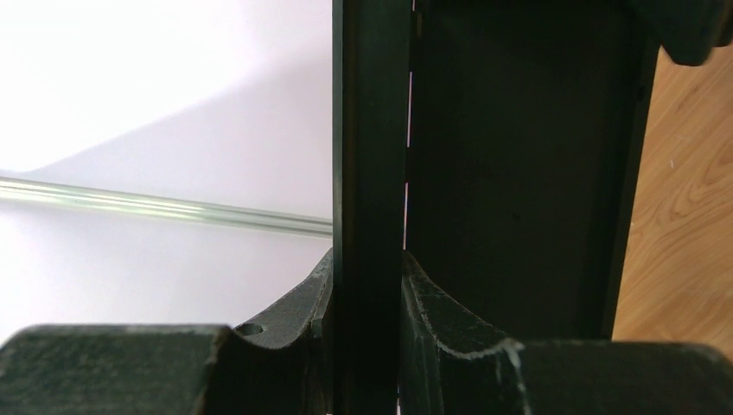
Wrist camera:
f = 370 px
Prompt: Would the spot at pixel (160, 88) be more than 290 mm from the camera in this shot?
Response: yes

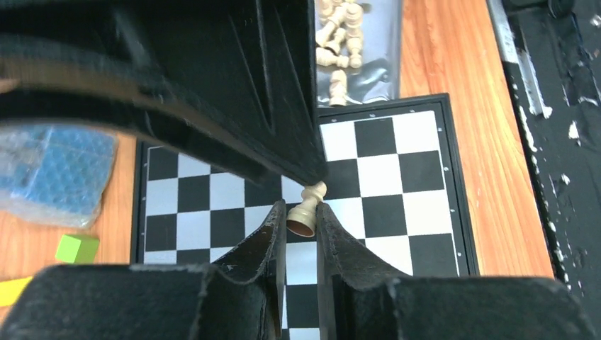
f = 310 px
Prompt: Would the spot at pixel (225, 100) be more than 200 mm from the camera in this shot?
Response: no

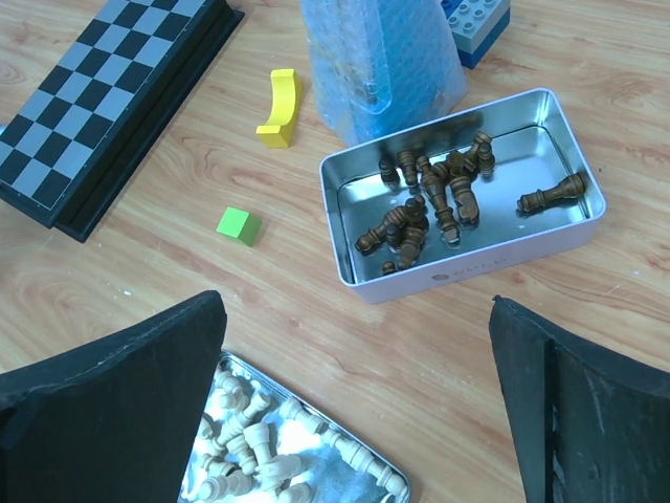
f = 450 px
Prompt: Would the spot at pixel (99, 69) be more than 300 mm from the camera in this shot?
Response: yes

